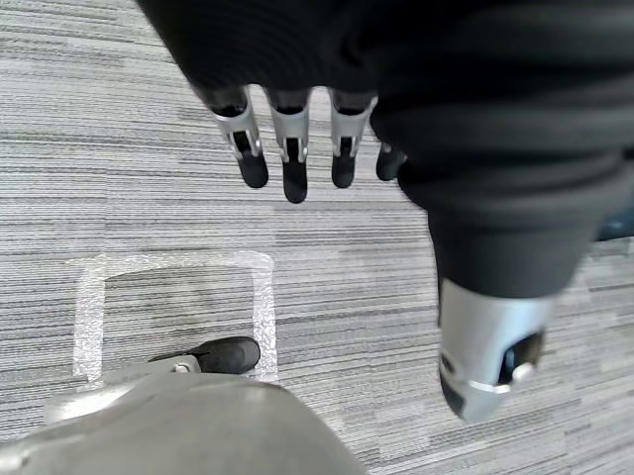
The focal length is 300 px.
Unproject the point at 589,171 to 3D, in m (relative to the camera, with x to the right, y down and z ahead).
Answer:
(0.040, -0.011, 0.045)

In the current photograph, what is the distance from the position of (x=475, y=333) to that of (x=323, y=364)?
557mm

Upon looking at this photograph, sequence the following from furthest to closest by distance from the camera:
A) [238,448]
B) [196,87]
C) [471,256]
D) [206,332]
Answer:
1. [206,332]
2. [238,448]
3. [196,87]
4. [471,256]

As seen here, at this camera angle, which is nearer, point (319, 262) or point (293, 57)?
point (293, 57)

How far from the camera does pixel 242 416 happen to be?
16.8cm

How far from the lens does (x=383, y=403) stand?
0.60 m

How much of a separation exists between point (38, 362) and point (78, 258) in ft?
0.56

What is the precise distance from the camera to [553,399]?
0.72 metres

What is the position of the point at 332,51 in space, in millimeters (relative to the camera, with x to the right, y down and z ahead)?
(1, -37, 57)

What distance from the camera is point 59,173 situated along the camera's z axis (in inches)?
20.58

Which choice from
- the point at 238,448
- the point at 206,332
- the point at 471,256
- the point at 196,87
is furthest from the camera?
the point at 206,332

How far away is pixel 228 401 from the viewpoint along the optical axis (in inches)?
7.03

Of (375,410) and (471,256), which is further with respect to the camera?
(375,410)

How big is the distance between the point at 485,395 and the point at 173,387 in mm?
188

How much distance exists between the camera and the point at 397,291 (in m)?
0.65

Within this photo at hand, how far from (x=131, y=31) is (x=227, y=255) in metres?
0.50

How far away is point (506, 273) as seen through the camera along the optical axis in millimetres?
55

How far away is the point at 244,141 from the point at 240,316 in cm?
46.4

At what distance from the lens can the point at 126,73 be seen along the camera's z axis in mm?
582

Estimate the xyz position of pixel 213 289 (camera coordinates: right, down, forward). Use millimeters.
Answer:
(-207, 79, 554)

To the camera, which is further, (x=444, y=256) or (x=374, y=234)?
(x=374, y=234)

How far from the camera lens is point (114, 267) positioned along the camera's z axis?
1.708ft

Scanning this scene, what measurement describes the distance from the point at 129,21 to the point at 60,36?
0.418 feet
